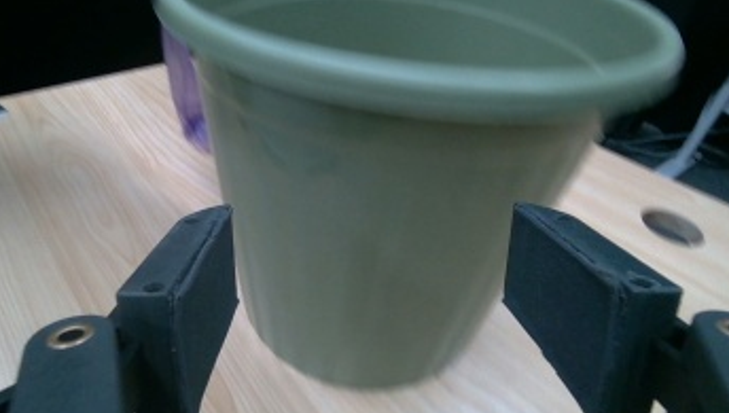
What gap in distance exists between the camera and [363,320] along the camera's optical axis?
0.714 feet

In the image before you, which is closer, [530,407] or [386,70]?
[386,70]

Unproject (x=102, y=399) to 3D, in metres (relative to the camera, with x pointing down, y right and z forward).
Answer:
(0.022, -0.029, 0.050)

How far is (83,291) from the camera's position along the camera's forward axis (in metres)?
0.291

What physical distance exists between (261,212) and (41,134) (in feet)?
1.185

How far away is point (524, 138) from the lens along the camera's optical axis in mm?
150

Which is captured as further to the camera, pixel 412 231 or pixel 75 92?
pixel 75 92

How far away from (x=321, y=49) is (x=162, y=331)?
26.9 centimetres

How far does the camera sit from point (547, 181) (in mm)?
174

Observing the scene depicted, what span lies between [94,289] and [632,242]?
0.422m

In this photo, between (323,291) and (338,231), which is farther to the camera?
(323,291)

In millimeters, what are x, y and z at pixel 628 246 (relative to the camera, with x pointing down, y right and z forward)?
(33, 219, 401)

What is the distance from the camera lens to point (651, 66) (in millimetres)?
164

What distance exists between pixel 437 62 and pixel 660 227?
0.873ft

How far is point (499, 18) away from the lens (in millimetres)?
288

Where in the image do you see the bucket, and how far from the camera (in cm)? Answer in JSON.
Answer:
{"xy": [390, 157], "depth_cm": 15.0}

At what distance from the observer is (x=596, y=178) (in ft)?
1.571

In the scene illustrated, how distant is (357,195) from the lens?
165mm
